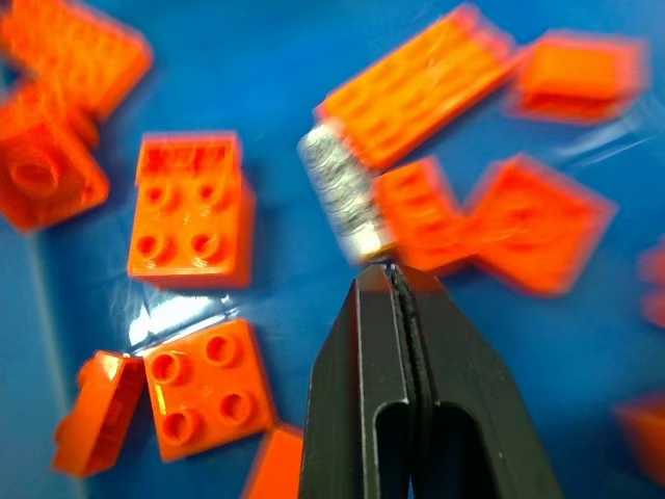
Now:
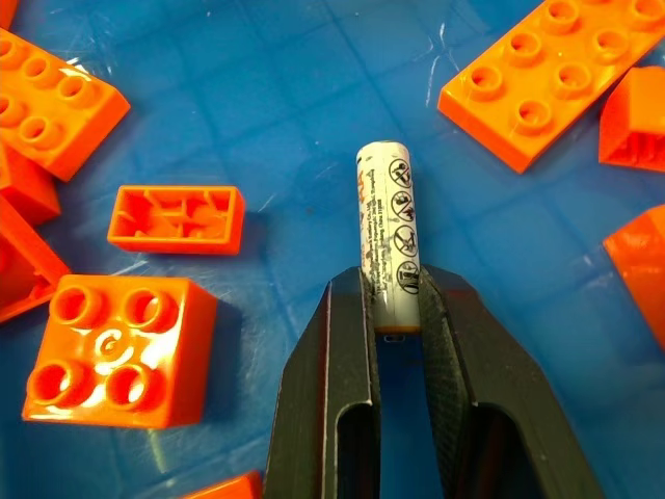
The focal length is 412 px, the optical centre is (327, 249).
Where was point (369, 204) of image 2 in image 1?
moved
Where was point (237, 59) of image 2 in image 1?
[228, 27]
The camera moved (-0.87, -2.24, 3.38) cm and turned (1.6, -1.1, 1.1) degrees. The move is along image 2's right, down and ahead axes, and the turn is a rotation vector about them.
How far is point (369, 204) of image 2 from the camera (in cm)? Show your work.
Match in image 1: it moved, so can't triangulate
Depth ≈ 10.6 cm
